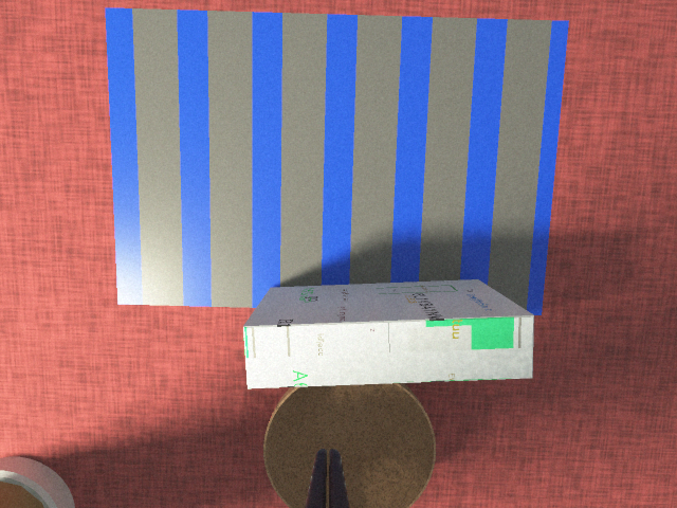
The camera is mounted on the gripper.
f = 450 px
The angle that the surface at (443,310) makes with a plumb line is 0 deg.
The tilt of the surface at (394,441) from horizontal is 48 deg.
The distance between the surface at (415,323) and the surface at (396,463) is 0.155 m.
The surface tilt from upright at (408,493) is 6 deg.
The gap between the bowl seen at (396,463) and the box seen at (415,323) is 0.010 m.
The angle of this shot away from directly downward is 8 deg.
